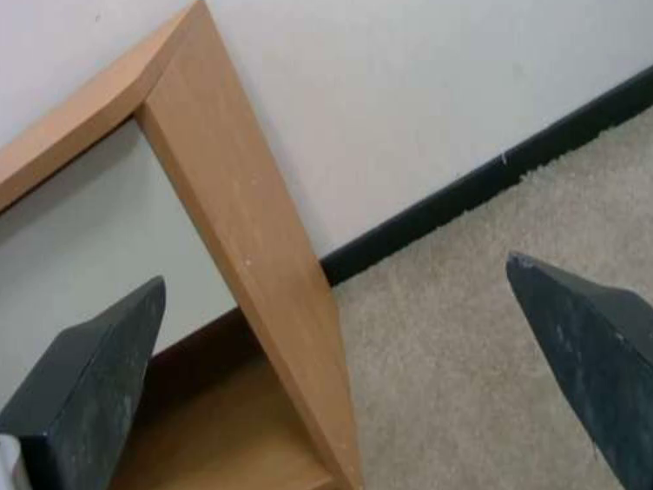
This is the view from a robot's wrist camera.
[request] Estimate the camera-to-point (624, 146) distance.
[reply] Its depth is about 751 mm.
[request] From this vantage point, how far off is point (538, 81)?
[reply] Looks like 737 mm.
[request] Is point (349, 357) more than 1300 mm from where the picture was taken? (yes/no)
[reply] No.
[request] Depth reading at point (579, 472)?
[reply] That's 481 mm.
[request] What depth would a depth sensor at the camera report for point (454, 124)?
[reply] 745 mm or so.
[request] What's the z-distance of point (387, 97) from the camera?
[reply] Depth: 707 mm.
